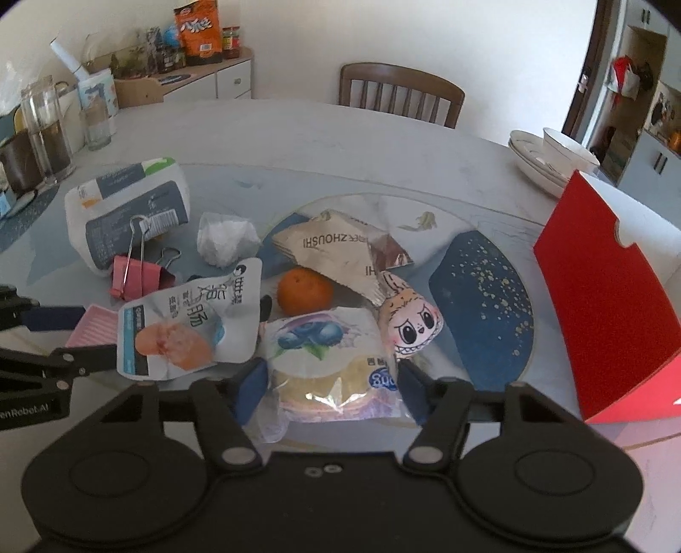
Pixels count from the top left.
Operator: Would you say the blueberry bread packet at [328, 362] or the foil snack bag at [336, 251] is farther from the camera?
Robot: The foil snack bag
Operator: Checking: how far is the red open box at [605, 306] from my camera right now? No need to be exact.
Robot: 18cm
Operator: From the camera's point of view, is the spot at pixel [178, 268] more than 10cm away? (yes/no)
Robot: Yes
Operator: Give the depth of the spot at pixel [297, 93] relative to the camera. No need to be exact.
Robot: 108cm
Operator: What distance is the doll face toy at [411, 326] from the camera at? No need to be exact.
Robot: 19cm
